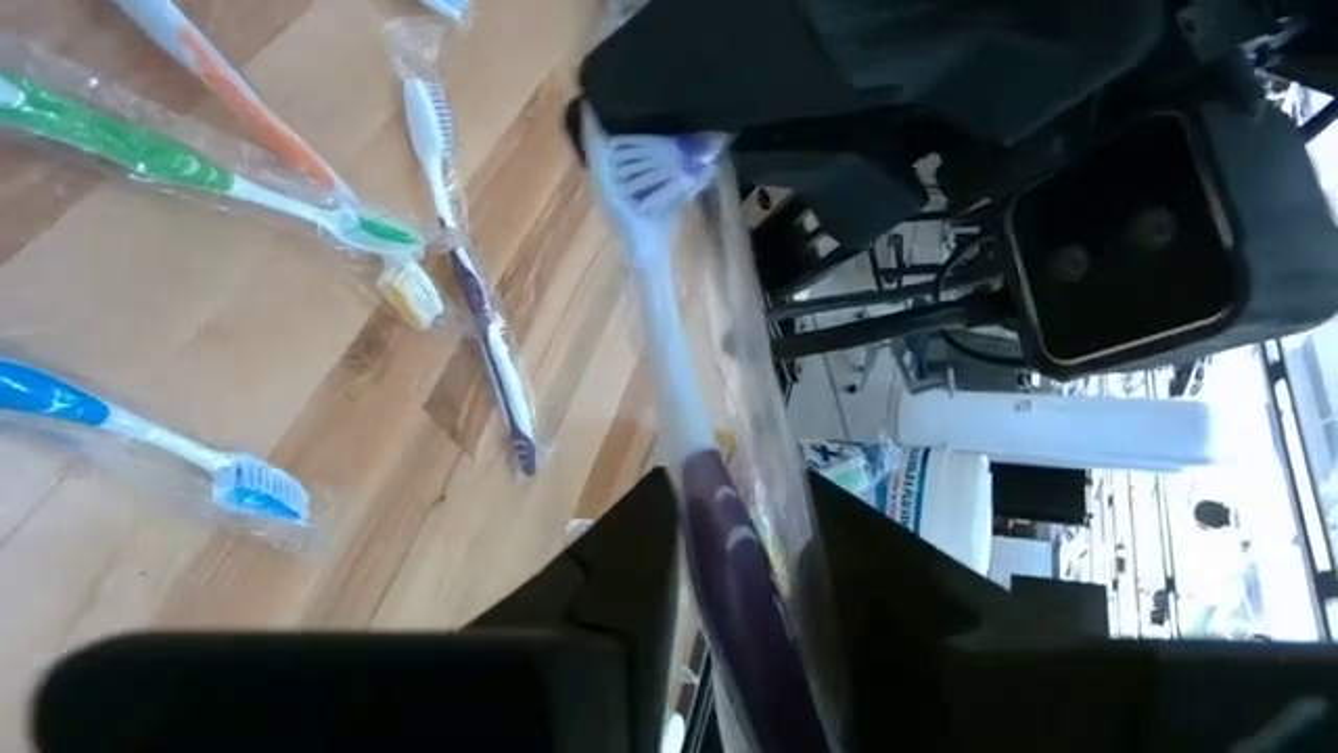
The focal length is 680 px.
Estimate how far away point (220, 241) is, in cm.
21.0
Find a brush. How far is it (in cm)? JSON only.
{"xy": [429, 118], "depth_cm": 27.4}
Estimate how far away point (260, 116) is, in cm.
21.8
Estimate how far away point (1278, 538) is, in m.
3.277
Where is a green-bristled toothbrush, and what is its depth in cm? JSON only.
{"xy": [44, 113], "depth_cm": 16.7}
